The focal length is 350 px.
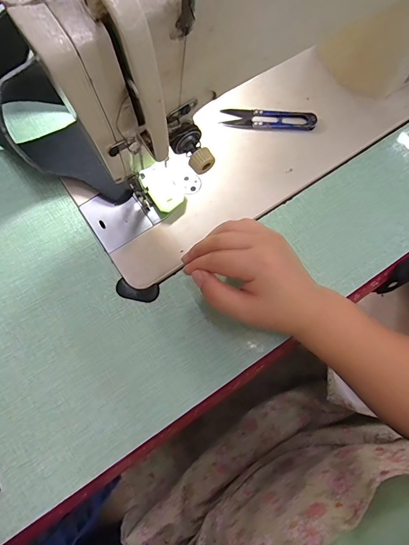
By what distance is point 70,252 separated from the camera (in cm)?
36.5

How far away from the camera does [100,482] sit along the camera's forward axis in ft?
1.106

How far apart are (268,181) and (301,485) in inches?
11.68

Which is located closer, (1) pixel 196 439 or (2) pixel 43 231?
(2) pixel 43 231

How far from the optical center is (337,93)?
15.57 inches

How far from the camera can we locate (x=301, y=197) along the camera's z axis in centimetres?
37.7

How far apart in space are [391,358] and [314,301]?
0.091 m

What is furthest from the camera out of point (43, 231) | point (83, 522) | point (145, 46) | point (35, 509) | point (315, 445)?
point (83, 522)

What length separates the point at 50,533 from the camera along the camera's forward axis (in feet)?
1.879

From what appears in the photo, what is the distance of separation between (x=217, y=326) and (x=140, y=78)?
0.795 feet

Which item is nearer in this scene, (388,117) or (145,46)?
(145,46)

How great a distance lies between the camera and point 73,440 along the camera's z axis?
0.325 m

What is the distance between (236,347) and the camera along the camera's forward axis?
34.3 cm

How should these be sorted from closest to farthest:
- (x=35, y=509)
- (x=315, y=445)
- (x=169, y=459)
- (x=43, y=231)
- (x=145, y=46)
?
(x=145, y=46), (x=35, y=509), (x=43, y=231), (x=315, y=445), (x=169, y=459)

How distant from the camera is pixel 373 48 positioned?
0.341m

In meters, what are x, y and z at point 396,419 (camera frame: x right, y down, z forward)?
(0.179, 0.136, 0.327)

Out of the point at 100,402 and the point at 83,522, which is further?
the point at 83,522

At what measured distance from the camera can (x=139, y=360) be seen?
0.340 metres

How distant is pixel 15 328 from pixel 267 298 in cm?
24.8

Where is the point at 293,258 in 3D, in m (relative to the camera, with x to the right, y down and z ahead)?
(0.077, -0.012, 0.306)

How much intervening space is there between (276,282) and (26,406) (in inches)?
10.20

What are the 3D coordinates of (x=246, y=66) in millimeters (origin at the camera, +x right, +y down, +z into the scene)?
(27, -135, 231)

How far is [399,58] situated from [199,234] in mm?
267
